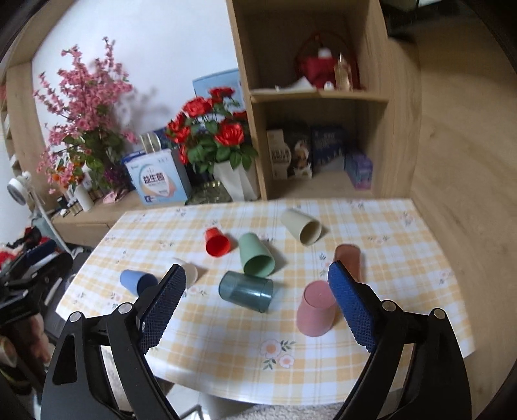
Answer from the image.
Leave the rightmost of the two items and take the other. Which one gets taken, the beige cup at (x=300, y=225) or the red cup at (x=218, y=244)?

the red cup

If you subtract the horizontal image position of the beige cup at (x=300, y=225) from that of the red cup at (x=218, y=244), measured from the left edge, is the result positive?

no

